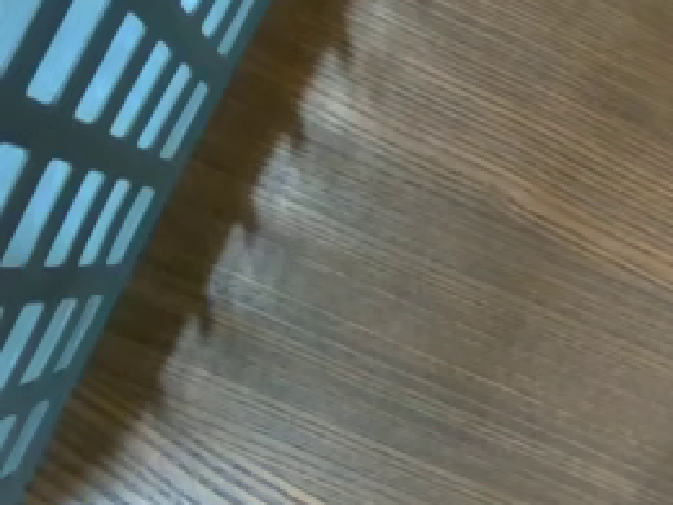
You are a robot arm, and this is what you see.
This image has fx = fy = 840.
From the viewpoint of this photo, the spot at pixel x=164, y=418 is 31.4 centimeters away.
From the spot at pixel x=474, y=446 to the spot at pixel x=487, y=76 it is 13.3 centimeters.
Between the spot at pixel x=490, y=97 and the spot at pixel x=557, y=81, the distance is 2.5 centimeters.
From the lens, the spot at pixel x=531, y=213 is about 29.5 centimeters away.
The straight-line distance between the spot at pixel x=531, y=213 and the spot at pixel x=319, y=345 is 8.9 centimeters.
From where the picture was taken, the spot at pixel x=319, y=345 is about 30.5 centimeters away.
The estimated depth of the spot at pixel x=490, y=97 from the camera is 30.1 centimeters.
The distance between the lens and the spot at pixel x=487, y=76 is 30.2 centimeters.
